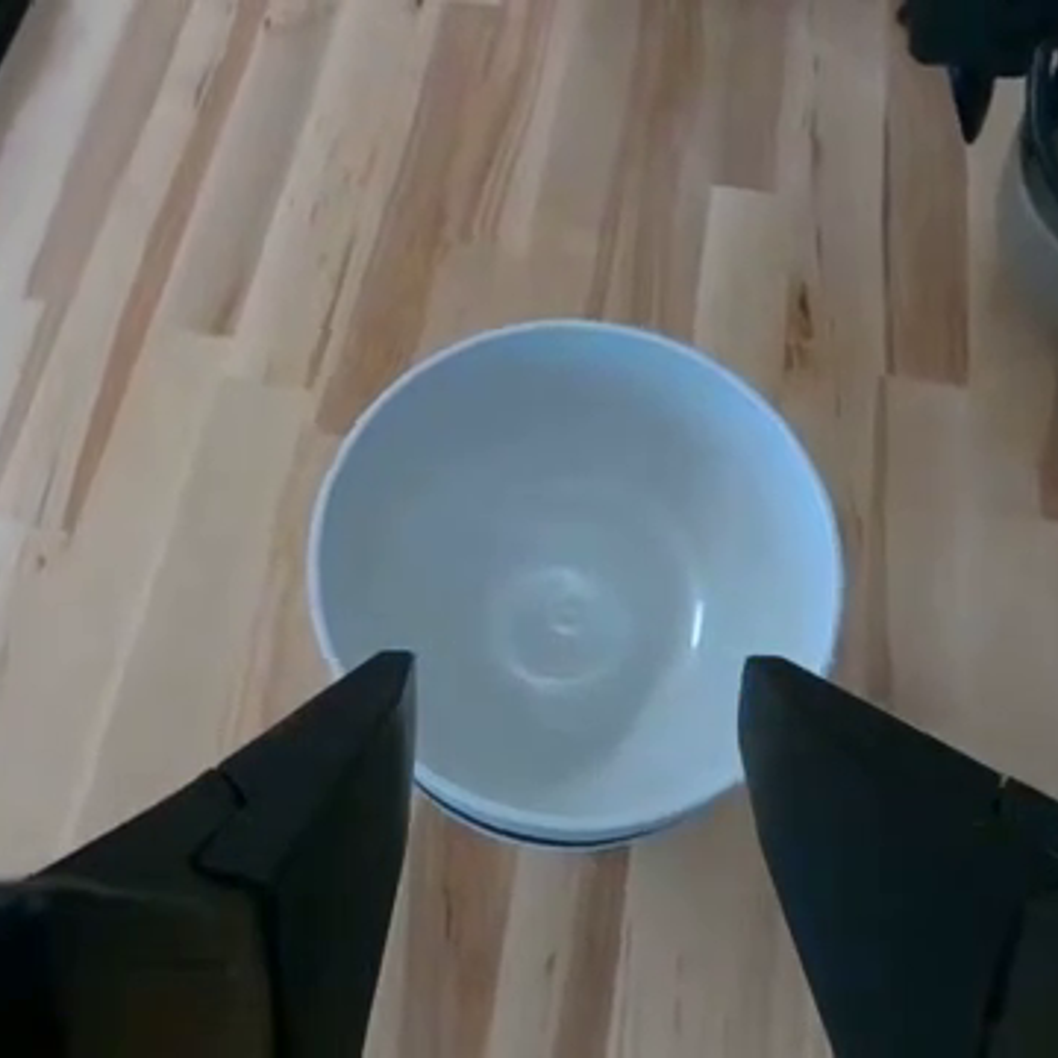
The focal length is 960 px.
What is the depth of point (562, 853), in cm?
38.0
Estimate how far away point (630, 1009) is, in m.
0.36
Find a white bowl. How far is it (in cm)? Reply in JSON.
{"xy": [571, 542], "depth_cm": 34.0}
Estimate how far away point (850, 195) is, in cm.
49.8
